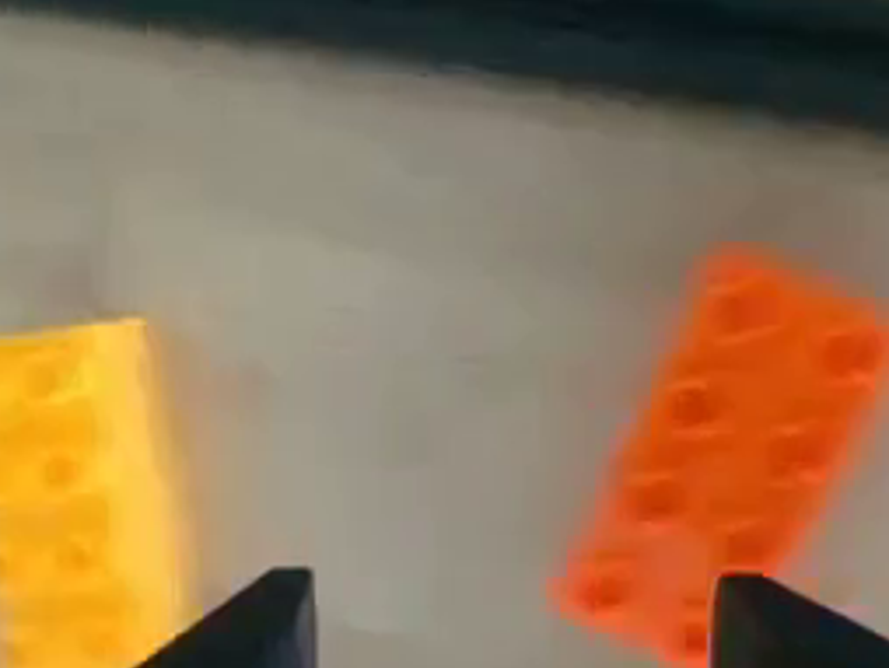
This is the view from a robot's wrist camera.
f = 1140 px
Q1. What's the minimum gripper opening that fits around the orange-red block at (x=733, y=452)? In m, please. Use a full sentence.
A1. The orange-red block at (x=733, y=452) is approximately 0.032 metres in width.

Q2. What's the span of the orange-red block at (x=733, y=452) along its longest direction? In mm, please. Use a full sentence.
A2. The object referred to as the orange-red block at (x=733, y=452) is roughly 63 millimetres long.

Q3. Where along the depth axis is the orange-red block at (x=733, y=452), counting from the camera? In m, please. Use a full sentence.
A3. From where the picture was taken, the orange-red block at (x=733, y=452) is about 0.173 metres away.

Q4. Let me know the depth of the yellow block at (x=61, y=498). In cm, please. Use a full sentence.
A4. From where the picture was taken, the yellow block at (x=61, y=498) is about 20.0 centimetres away.

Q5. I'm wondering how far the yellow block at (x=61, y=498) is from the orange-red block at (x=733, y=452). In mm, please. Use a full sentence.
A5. The distance from the orange-red block at (x=733, y=452) to the yellow block at (x=61, y=498) is 114 millimetres.

